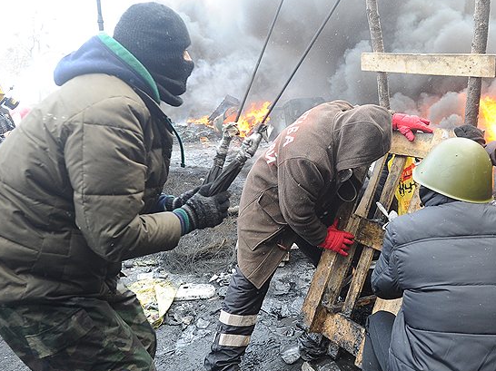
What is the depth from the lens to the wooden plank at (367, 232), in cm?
316.2
